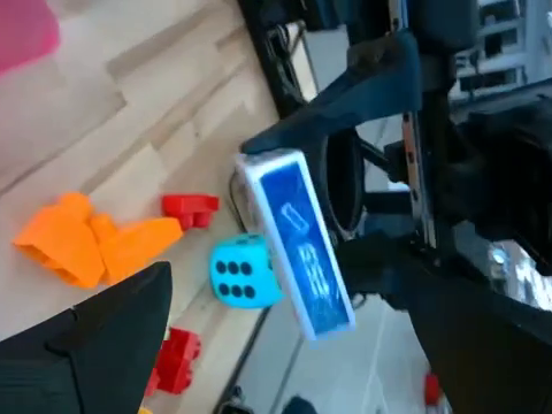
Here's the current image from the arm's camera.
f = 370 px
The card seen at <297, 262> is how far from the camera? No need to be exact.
125 millimetres
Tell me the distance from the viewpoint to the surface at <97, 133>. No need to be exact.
338 millimetres
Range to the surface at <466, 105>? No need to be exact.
177 millimetres
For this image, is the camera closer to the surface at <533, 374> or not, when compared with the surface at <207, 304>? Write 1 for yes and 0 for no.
1
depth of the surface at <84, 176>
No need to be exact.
326 millimetres
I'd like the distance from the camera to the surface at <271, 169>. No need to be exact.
119 millimetres
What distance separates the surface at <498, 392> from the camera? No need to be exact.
73 millimetres
